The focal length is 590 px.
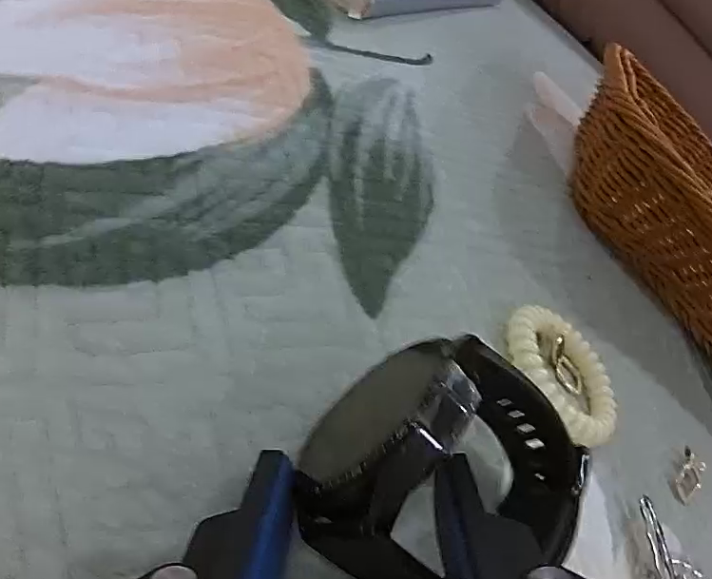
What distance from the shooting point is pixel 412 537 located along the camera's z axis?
0.13m

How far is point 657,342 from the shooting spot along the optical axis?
26.0cm

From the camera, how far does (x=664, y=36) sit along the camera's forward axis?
0.55 m

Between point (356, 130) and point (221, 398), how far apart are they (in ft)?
0.42

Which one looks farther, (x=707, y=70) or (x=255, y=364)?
(x=707, y=70)

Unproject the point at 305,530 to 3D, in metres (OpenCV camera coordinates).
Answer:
(-0.010, 0.046, 0.106)

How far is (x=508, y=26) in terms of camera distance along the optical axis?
44.6 cm

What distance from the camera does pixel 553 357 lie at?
0.20 meters

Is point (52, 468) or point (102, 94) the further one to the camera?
point (102, 94)

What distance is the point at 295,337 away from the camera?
0.479 feet

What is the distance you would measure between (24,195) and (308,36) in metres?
0.16

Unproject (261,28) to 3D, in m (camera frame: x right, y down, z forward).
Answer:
(-0.039, -0.109, 0.226)

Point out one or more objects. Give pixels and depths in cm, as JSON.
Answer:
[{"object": "black watch", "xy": [438, 455], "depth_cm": 10.2}]

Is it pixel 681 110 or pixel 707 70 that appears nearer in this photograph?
pixel 681 110

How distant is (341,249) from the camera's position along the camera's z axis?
6.86 inches

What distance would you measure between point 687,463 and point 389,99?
0.668 feet

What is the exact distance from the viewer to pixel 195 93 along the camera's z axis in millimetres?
179

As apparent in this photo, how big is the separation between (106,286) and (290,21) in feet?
0.55
